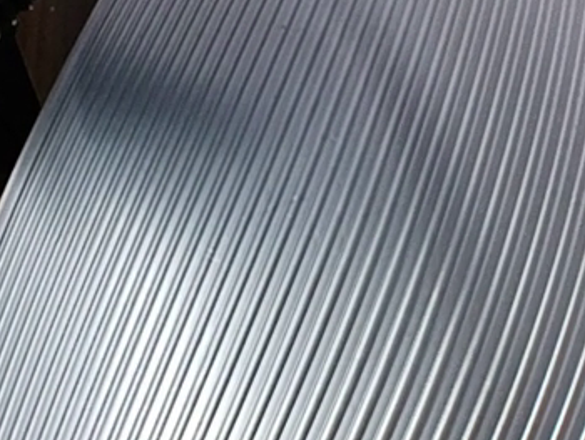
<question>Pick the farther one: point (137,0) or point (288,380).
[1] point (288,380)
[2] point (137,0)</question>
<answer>[2] point (137,0)</answer>
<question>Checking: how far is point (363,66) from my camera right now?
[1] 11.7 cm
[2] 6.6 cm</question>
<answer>[1] 11.7 cm</answer>
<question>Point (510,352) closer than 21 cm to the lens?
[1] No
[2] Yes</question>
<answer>[2] Yes</answer>
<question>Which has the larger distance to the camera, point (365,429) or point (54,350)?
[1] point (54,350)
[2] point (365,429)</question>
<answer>[1] point (54,350)</answer>
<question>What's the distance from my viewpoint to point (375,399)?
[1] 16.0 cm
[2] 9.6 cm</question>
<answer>[2] 9.6 cm</answer>
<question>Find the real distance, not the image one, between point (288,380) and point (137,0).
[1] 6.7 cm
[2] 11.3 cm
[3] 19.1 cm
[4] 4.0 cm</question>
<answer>[2] 11.3 cm</answer>
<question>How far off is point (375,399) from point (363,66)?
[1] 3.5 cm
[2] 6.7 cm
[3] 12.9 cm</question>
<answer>[2] 6.7 cm</answer>
